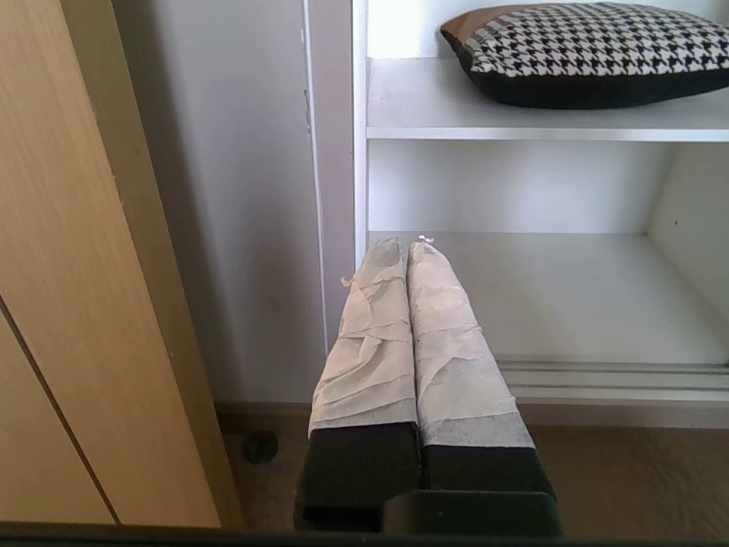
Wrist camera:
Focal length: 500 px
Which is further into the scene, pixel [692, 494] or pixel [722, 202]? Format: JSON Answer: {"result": "pixel [722, 202]"}
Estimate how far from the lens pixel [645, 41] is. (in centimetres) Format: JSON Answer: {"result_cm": 70}
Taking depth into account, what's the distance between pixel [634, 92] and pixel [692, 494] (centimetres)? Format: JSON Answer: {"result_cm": 66}
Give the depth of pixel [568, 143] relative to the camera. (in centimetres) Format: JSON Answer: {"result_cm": 120}
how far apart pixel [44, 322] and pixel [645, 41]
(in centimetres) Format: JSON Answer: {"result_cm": 80}
